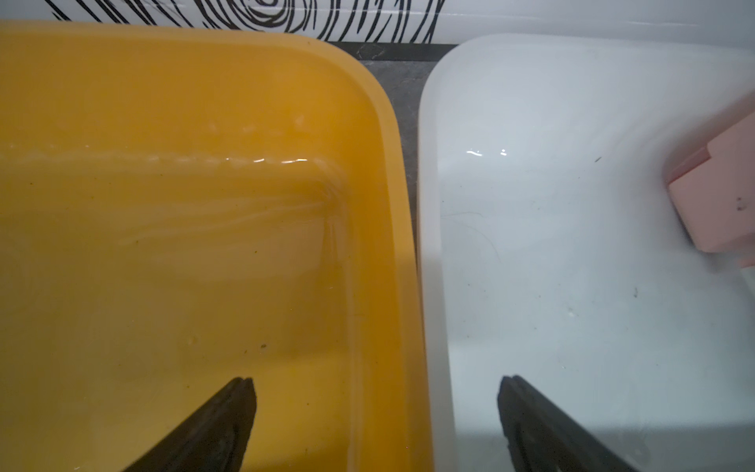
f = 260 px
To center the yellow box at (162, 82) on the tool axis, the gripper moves 10.3 cm to the left and 9.4 cm up.
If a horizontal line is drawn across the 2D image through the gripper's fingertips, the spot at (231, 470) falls below it.
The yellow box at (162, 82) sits 16.2 cm from the gripper's fingertips.
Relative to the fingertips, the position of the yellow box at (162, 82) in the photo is higher.
